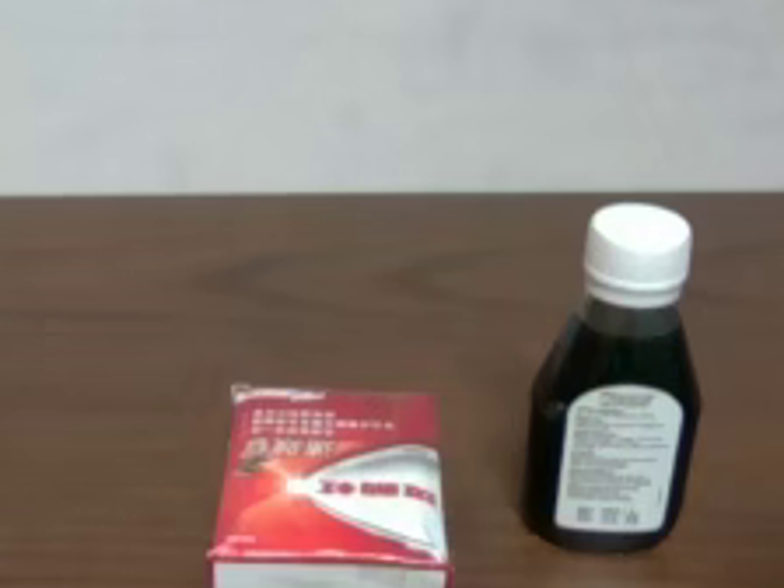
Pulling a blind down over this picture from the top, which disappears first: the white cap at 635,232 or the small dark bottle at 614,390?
the white cap
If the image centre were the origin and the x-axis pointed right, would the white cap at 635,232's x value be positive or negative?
positive
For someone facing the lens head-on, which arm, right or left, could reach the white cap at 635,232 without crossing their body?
left
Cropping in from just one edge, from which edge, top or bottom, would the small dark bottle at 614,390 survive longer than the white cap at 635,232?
top
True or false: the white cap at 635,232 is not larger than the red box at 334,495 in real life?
true
